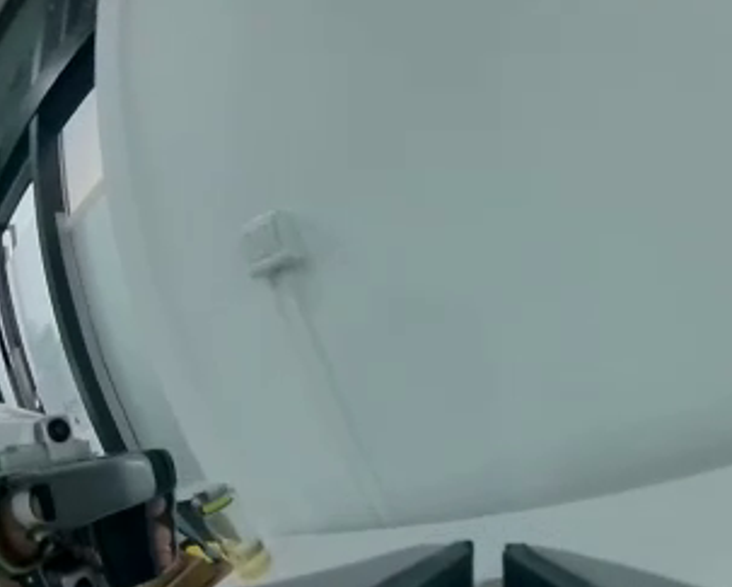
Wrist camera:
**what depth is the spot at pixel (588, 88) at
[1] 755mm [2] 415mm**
2

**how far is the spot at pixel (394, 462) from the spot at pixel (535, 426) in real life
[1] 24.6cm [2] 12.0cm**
1

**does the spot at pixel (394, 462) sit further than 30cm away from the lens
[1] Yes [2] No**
1

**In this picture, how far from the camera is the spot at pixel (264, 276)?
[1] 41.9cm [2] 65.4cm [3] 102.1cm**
2

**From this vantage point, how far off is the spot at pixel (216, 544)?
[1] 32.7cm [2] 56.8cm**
2

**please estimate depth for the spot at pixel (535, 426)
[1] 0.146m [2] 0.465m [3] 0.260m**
2

